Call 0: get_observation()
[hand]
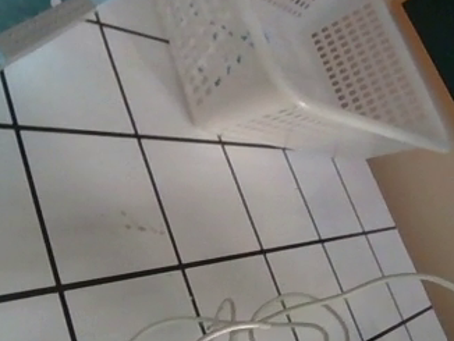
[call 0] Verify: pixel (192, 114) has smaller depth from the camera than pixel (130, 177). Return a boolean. false
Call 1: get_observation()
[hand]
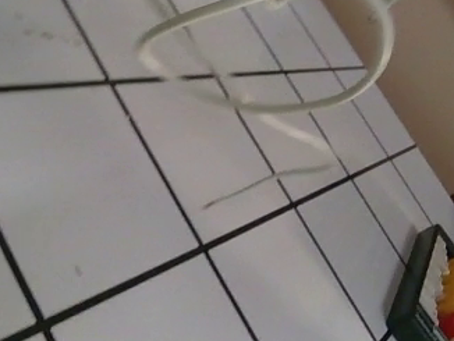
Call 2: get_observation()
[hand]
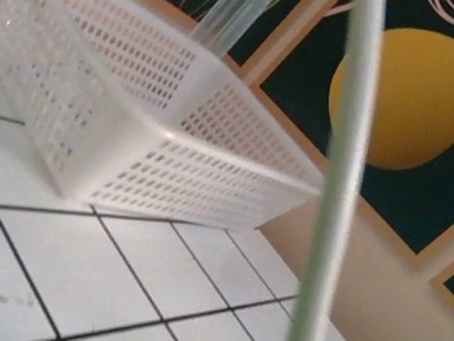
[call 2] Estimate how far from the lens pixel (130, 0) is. Close to 57.3 centimeters.
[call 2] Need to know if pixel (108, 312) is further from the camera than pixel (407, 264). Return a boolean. false
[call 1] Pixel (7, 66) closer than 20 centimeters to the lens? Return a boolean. false
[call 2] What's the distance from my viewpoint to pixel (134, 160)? Roughly 37.4 centimeters from the viewpoint.
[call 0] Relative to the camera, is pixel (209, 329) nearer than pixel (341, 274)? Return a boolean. true
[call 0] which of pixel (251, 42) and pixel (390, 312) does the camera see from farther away Pixel (390, 312) is deeper.
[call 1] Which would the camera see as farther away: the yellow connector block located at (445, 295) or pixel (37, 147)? I'd go with the yellow connector block located at (445, 295).
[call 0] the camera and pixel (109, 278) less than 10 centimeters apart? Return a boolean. false
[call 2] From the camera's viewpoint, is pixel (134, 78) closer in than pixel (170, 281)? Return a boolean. false
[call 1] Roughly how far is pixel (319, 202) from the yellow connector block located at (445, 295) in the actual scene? Best guess: 11.5 centimeters.
